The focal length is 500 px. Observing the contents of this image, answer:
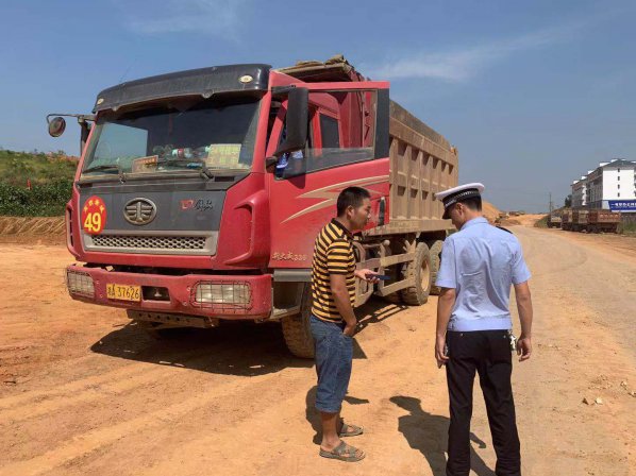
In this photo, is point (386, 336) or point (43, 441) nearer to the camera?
point (43, 441)

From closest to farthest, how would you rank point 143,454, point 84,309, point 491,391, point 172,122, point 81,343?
point 491,391 < point 143,454 < point 172,122 < point 81,343 < point 84,309

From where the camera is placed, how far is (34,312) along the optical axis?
24.9 feet

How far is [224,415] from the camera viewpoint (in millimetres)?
3975

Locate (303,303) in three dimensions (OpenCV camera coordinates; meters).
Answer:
(-0.14, 0.65, 4.99)

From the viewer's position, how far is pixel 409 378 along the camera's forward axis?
496cm

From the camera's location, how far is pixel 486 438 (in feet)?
11.9

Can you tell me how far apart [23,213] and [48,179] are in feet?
20.2

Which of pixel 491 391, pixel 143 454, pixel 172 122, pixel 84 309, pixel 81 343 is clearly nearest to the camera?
pixel 491 391

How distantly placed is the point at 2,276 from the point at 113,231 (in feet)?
25.0

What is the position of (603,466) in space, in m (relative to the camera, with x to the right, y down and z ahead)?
(1.84, 1.48, 3.23)

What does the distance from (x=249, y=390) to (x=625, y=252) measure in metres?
22.6

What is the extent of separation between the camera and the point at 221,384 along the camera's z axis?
15.5 feet

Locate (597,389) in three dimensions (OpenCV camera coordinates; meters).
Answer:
(2.58, 1.40, 4.64)

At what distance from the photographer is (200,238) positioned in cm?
453

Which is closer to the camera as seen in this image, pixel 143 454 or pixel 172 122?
pixel 143 454

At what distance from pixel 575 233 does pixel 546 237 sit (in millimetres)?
12462

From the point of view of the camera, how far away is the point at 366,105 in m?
5.41

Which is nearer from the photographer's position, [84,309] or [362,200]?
[362,200]

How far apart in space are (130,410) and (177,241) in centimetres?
149

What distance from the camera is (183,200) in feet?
14.9

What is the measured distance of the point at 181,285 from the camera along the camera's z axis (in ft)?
14.8

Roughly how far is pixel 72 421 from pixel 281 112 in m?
3.13
